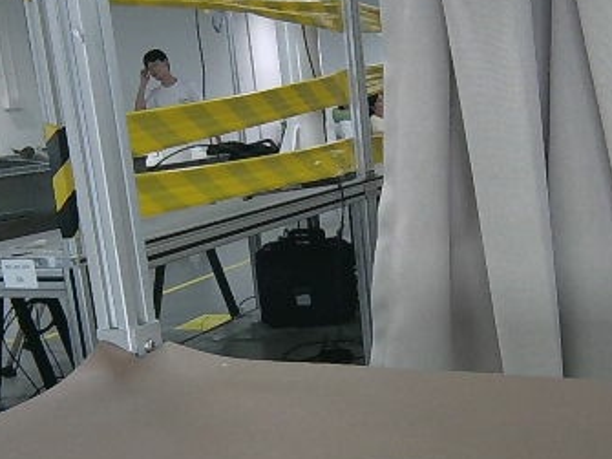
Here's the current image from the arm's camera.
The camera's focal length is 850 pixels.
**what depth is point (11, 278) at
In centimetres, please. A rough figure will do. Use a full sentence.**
Relative to the camera, point (11, 278) sits at a depth of 151 cm.

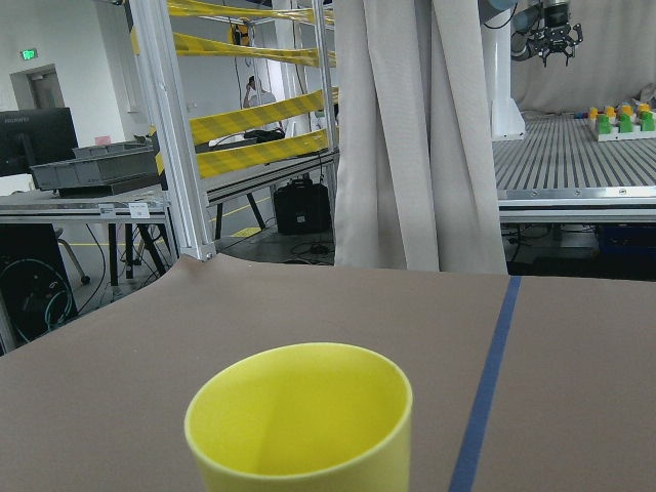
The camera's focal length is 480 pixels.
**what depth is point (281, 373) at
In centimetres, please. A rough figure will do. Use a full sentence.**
Relative to the camera, point (281, 373) sits at a depth of 19 cm.

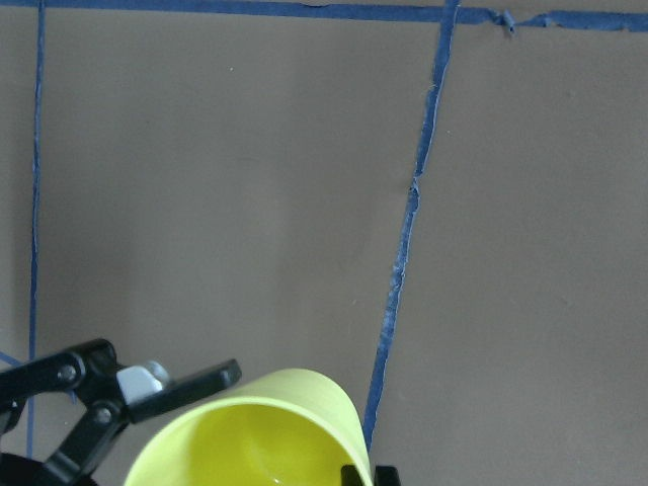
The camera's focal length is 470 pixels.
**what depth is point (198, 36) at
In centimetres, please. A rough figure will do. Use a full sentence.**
Relative to the camera, point (198, 36) sits at a depth of 38 cm.

